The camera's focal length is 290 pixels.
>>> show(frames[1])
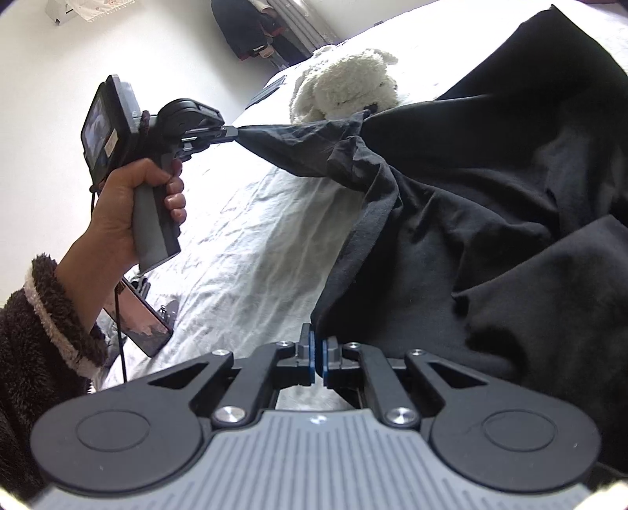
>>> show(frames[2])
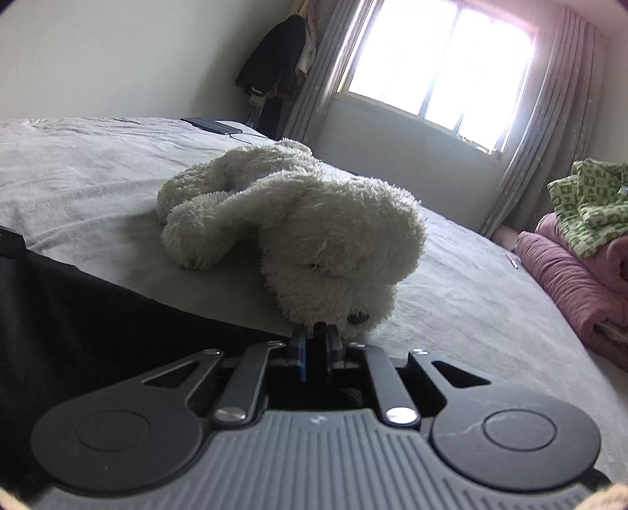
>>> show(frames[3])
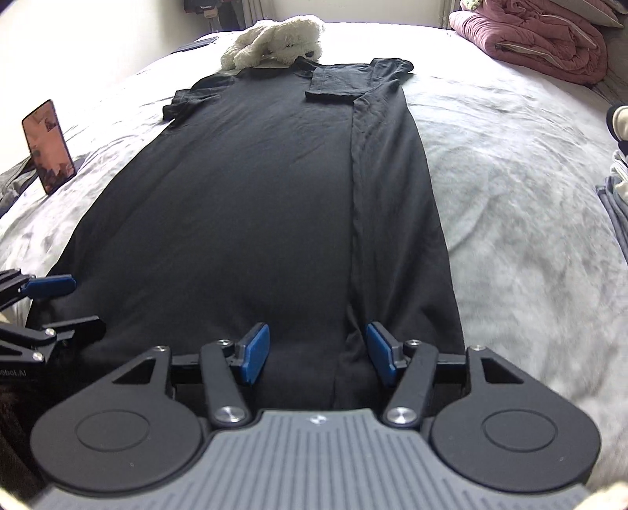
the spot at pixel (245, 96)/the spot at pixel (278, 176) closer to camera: the spot at pixel (278, 176)
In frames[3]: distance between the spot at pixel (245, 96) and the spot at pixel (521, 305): 18.0 inches
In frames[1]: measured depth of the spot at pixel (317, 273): 10.6 inches
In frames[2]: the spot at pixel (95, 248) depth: 7.6 inches
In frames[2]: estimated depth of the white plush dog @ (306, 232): 7.0 inches
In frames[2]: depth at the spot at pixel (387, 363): 3.3 inches
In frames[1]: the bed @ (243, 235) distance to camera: 16.4 inches
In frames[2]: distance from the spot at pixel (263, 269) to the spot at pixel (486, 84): 94.7 inches
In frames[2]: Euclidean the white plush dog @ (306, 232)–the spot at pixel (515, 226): 73.7 inches
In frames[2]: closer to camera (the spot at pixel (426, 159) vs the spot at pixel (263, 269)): the spot at pixel (263, 269)
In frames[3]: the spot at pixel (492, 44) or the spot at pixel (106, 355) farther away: the spot at pixel (492, 44)
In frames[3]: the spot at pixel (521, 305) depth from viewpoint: 5.7 inches
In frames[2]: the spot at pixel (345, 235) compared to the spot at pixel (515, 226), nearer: the spot at pixel (345, 235)
